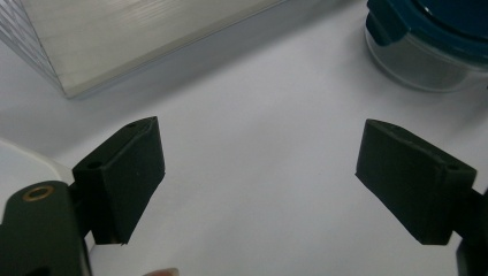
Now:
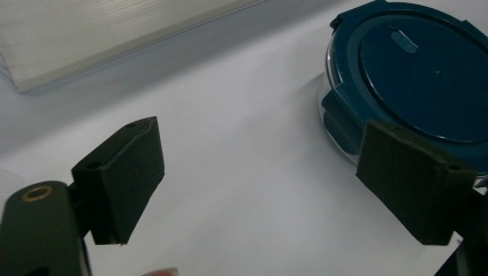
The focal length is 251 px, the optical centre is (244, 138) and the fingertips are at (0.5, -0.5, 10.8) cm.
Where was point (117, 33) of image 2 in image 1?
[150, 40]
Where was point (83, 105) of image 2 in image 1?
[123, 107]
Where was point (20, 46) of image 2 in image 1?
[66, 56]
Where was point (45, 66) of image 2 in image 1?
[88, 72]
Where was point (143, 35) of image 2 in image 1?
[174, 39]
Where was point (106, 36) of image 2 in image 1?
[140, 42]
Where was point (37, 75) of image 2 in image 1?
[82, 81]
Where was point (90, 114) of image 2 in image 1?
[129, 115]
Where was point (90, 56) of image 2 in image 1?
[127, 62]
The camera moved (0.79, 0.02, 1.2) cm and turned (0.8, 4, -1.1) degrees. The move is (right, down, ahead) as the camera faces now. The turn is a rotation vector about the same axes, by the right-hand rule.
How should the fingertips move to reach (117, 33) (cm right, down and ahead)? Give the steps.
In image 1: (150, 40)
Lens distortion: small
With the camera's turn undone = (150, 40) rotated by (-0.8, -4, 1.1) degrees = (132, 39)
Shift in x = 132 − 117 = 15 px
Pixels from centre = 132 − 244 = -112 px
Depth = (focal length × move right − pixels from centre × move ahead) ÷ shift = (251 × 0.79 − (-112) × 1.2) ÷ 15 = (198.29 − (-134.4)) ÷ 15 = 332.69 ÷ 15 = 22.2 cm
Right of the camera = (x − centre x) × depth ÷ focal length = (117 − 244) × 22.2 ÷ 251 = -11.2 cm
Down from the camera = (y − centre y) × depth ÷ focal length = (33 − 138) × 22.2 ÷ 251 = -9.3 cm
Offset = (right, down, depth) − fingertips = (-11.2, -9.3, 22.2) − (0.5, -0.5, 10.8) = (-11.7, -8.8, 11.4) cm
Would closing now pinch that exact spot? no
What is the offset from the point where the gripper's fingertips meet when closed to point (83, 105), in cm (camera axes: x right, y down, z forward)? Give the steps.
In image 1: (123, 107)
Lens distortion: small
With the camera's turn undone = (123, 107) rotated by (-0.8, -4, 1.1) degrees = (101, 107)
Shift in x = 101 − 83 = 18 px
Pixels from centre = 101 − 244 = -143 px
Depth = (focal length × move right − pixels from centre × move ahead) ÷ shift = (251 × 0.79 − (-143) × 1.2) ÷ 18 = (198.29 − (-171.6)) ÷ 18 = 369.89 ÷ 18 = 20.5 cm
Right of the camera = (x − centre x) × depth ÷ focal length = (83 − 244) × 20.5 ÷ 251 = -13.1 cm
Down from the camera = (y − centre y) × depth ÷ focal length = (105 − 138) × 20.5 ÷ 251 = -2.7 cm
Offset = (right, down, depth) − fingertips = (-13.1, -2.7, 20.5) − (0.5, -0.5, 10.8) = (-13.6, -2.2, 9.7) cm
Would closing now pinch that exact spot? no
